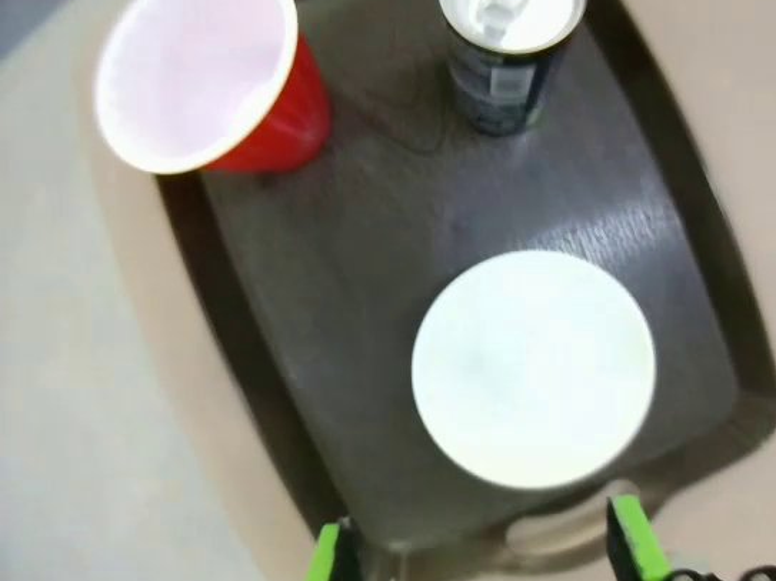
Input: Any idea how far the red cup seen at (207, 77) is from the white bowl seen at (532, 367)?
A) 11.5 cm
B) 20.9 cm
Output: B) 20.9 cm
